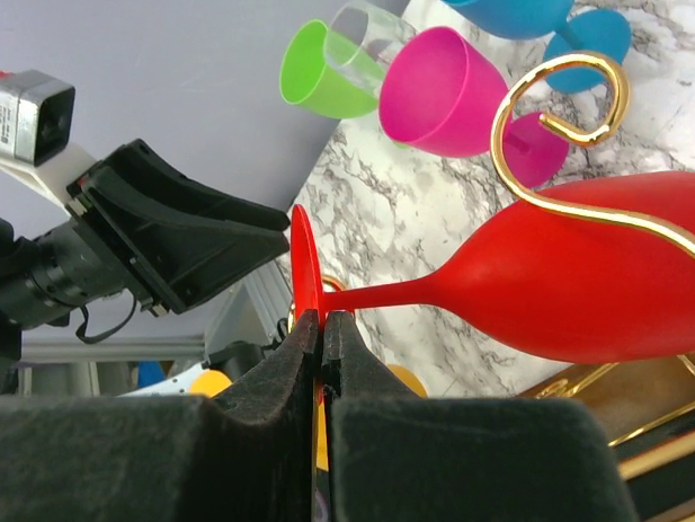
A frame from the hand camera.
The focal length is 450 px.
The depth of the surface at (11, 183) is 0.55 m.
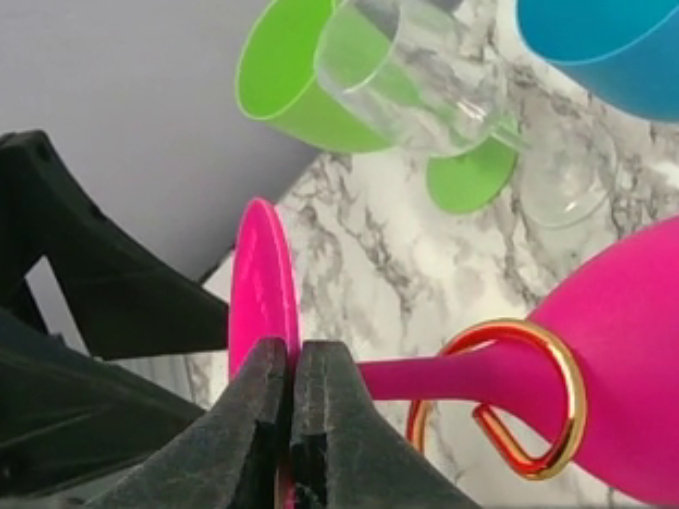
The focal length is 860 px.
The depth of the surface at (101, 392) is 0.28 m.
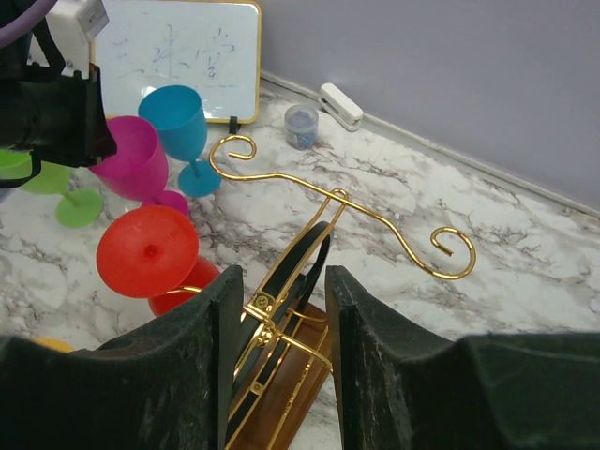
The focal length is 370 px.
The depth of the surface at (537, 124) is 0.56 m.
